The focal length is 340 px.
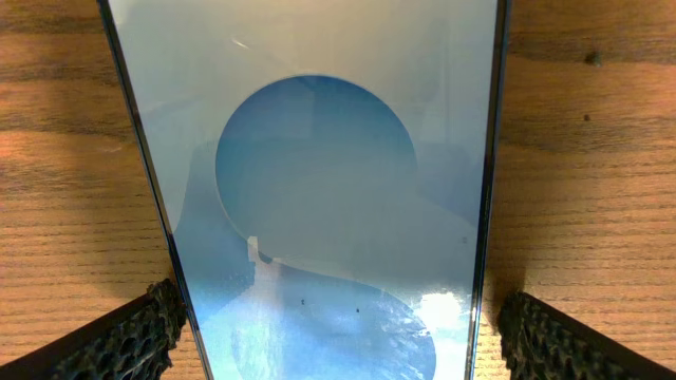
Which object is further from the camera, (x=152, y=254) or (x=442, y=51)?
(x=152, y=254)

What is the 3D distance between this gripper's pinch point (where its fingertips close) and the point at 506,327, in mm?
48

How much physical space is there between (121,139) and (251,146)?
3.5cm

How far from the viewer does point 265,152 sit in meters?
0.073

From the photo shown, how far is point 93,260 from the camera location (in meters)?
0.094

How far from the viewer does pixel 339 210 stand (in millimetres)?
77

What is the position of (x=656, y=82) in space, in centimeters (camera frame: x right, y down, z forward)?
(6.8, -2.3, 7.3)

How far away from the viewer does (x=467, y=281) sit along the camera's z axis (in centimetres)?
8.3

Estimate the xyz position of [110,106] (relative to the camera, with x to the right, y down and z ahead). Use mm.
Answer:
(-53, -19, 78)

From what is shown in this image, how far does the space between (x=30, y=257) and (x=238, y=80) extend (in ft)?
0.269

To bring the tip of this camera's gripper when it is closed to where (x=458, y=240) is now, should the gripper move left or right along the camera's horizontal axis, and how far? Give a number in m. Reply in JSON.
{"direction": "right", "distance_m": 0.028}

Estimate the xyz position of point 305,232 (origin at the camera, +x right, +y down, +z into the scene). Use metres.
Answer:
(-0.008, 0.010, 0.079)

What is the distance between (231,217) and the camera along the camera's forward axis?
7.9 centimetres

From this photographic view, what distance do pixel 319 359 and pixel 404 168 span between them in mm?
57

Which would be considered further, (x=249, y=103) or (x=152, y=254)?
(x=152, y=254)

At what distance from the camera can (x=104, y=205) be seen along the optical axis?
8.8cm

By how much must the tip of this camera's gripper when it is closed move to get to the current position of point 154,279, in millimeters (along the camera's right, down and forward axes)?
(-51, -9, 0)

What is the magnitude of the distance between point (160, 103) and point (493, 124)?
0.070 metres

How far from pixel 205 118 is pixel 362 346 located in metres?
0.069

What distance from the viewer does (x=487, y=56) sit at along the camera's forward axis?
2.56 inches

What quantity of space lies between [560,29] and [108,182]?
0.109m

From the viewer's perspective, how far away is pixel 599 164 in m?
0.080

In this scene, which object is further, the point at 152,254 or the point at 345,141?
the point at 152,254

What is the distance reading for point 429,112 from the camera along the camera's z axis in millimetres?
68
